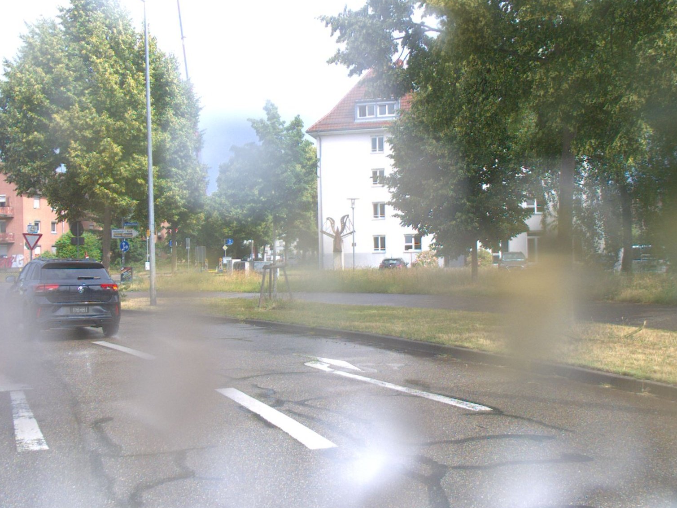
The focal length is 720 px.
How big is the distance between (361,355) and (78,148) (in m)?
16.0

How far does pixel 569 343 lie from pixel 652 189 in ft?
62.9

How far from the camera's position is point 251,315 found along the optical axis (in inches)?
712

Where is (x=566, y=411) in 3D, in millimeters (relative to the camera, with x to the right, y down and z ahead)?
(2226, 1467, 7170)

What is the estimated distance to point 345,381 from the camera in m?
9.20

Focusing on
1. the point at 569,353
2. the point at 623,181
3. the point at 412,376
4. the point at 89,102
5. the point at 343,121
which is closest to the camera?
the point at 412,376

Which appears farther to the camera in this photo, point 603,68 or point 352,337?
point 352,337

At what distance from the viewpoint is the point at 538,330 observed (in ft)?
42.0

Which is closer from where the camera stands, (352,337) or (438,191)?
(352,337)

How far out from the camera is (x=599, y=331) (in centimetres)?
1229

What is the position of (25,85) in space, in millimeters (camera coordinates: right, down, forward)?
(-10777, -5531, 24582)

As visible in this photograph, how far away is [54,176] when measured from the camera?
91.4ft

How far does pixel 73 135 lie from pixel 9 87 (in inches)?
130

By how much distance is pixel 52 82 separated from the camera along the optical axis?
24713mm

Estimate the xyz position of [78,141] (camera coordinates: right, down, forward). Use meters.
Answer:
(-8.97, -3.71, 24.69)

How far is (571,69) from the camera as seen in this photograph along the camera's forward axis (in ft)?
35.3

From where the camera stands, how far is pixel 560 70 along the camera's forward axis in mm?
10810

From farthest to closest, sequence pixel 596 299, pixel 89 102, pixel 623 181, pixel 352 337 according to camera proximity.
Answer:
pixel 623 181, pixel 89 102, pixel 596 299, pixel 352 337

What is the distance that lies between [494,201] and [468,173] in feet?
4.27

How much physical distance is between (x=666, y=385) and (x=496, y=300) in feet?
42.5

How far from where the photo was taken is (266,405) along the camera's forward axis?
7.58 meters

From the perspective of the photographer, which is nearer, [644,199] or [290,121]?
[290,121]

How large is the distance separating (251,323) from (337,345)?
4.90 meters
